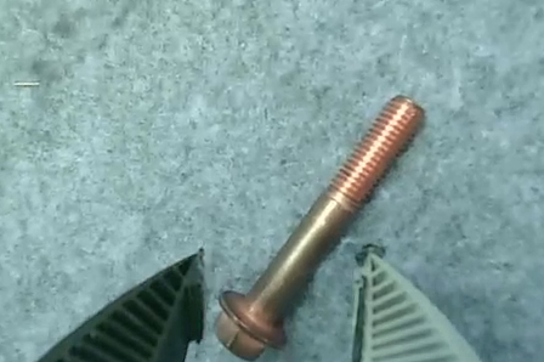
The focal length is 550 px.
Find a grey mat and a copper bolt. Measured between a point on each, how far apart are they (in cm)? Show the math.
Grey mat: pixel (80, 75), depth ~ 15.3 cm
Copper bolt: pixel (316, 226), depth ~ 13.6 cm
Gap in the image plane ~ 7.5 cm
Depth gap = 15.3 - 13.6 = 1.7 cm
Total distance = sqrt(gap in the image plane**2 + depth gap**2) = sqrt(7.5**2 + 1.7**2) = 7.7 cm
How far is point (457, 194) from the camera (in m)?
0.137
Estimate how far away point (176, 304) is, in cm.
11.2
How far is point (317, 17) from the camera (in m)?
0.139
